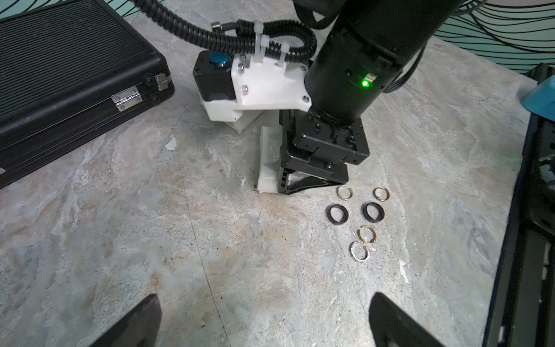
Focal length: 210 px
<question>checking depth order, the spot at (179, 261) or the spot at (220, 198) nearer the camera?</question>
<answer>spot at (179, 261)</answer>
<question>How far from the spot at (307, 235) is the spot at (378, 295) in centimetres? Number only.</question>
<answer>15.4</answer>
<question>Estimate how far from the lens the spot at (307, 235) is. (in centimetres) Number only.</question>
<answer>24.7</answer>
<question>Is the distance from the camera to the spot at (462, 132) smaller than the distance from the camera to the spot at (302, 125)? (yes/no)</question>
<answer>No</answer>
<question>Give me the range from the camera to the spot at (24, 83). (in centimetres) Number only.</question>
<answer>22.9</answer>
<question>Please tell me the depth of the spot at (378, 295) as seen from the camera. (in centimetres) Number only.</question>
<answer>9.4</answer>
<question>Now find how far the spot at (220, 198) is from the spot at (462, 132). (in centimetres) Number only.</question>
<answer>38.4</answer>
